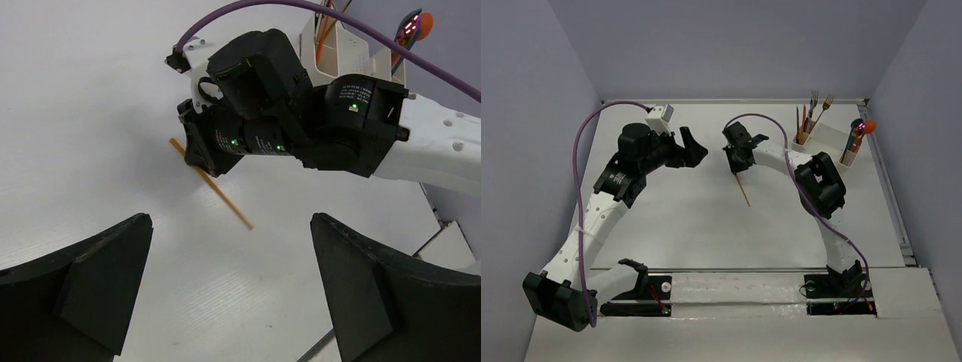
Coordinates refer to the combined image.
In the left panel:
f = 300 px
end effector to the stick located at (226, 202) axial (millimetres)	189
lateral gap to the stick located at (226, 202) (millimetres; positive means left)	+19
